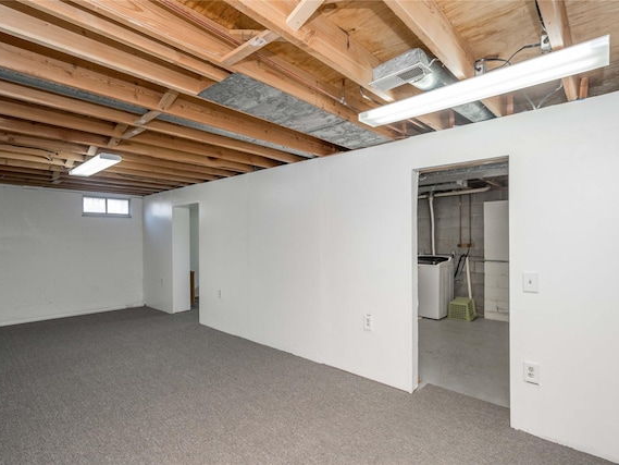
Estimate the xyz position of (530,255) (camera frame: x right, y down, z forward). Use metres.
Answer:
(1.55, 0.16, 2.28)

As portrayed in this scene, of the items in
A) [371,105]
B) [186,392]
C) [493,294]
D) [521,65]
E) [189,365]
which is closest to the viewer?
[521,65]

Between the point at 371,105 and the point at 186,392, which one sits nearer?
the point at 371,105

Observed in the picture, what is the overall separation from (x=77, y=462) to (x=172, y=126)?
245 cm

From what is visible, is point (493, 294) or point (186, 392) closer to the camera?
point (186, 392)

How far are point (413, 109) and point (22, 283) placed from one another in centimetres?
668

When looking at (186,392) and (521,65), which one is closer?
(521,65)

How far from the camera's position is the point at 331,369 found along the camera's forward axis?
3364 millimetres

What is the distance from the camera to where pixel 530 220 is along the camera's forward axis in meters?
2.28

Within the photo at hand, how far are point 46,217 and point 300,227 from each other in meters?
4.93

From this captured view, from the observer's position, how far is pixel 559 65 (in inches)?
59.5

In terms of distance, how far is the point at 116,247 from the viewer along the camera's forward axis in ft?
21.2

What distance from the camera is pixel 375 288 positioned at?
10.2 feet

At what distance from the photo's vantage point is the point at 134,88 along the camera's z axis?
2.19 m

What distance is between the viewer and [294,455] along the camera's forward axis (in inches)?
80.7

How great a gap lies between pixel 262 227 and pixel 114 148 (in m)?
1.82

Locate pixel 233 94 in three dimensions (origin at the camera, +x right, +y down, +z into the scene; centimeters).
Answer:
(-48, -87, 204)

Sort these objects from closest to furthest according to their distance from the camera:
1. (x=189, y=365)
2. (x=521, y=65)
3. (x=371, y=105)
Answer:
(x=521, y=65)
(x=371, y=105)
(x=189, y=365)

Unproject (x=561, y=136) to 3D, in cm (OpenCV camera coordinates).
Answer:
(168, -64, 216)

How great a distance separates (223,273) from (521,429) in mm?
3826

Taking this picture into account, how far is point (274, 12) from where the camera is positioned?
4.32 ft

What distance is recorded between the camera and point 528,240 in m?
2.29

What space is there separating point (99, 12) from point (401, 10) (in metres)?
1.20
